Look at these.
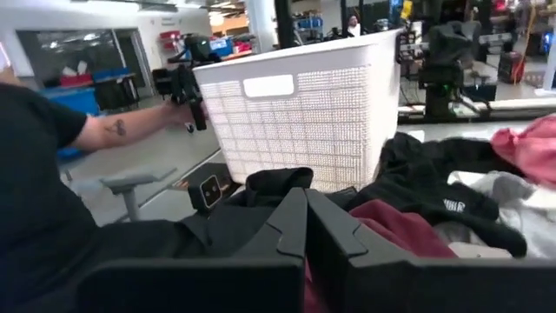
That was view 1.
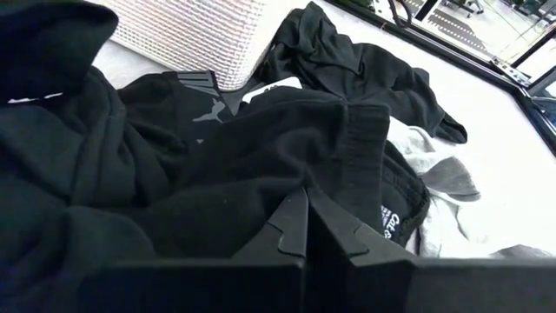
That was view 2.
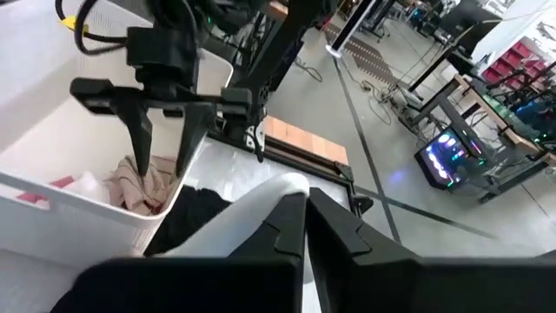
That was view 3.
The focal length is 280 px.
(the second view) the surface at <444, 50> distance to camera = 532 millimeters.
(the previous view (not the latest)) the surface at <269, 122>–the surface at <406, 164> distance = 85 millimeters.
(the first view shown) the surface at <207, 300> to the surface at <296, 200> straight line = 58 millimeters.
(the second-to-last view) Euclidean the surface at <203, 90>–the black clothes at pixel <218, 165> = 89 millimeters.
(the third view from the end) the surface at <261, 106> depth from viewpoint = 428 millimeters.
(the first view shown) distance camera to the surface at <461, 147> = 437 millimeters.
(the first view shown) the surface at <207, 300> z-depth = 35 millimeters.
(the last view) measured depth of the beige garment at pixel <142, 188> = 354 millimeters.
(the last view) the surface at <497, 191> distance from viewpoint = 3106 millimeters.
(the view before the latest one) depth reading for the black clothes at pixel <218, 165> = 121 millimeters.
